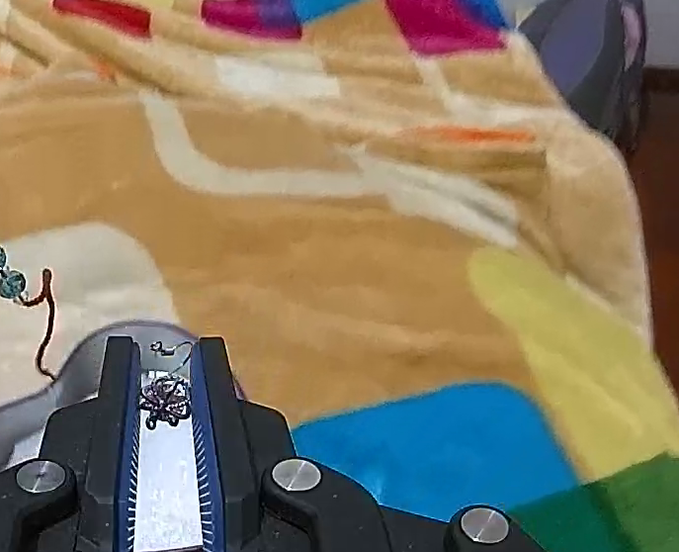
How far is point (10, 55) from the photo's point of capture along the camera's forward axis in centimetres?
49.5

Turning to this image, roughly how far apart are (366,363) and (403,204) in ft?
0.378

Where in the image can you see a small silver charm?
(166,397)

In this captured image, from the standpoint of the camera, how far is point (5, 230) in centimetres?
27.2

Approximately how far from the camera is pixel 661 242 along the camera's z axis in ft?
3.738

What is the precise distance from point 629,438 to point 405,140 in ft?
0.857

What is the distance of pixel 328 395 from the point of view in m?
0.226

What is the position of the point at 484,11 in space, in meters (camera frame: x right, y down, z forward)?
(0.167, -0.264, 0.588)

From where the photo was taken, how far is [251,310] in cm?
25.4

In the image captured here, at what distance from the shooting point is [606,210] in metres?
0.419

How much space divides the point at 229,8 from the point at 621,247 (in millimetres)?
496

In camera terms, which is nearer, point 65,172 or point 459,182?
point 65,172

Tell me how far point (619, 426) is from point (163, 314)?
198 mm

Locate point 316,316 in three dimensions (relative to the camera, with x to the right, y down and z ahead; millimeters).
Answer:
(-9, 16, 251)

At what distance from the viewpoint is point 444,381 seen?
0.231 meters

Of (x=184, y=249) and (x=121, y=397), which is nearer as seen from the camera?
(x=121, y=397)

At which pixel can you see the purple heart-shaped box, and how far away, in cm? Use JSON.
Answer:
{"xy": [16, 424], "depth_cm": 17.7}

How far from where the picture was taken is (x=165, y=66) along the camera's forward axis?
0.514 metres

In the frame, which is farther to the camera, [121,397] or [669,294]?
[669,294]
